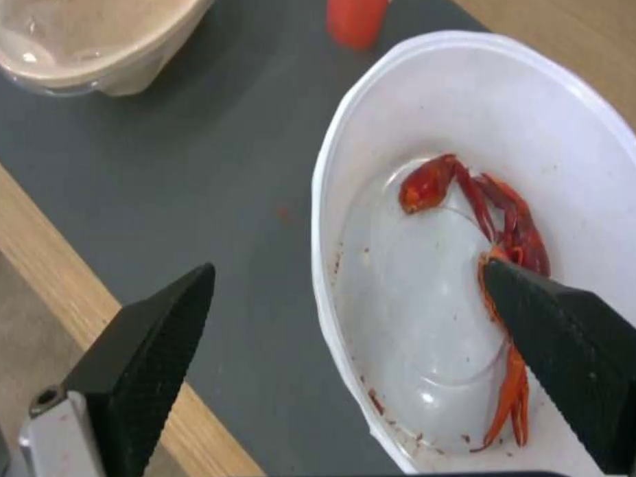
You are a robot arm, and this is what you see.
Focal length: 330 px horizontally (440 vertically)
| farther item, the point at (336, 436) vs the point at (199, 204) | the point at (199, 204) |
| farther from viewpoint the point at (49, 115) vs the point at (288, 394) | the point at (49, 115) |
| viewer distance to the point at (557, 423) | 22.3 cm |
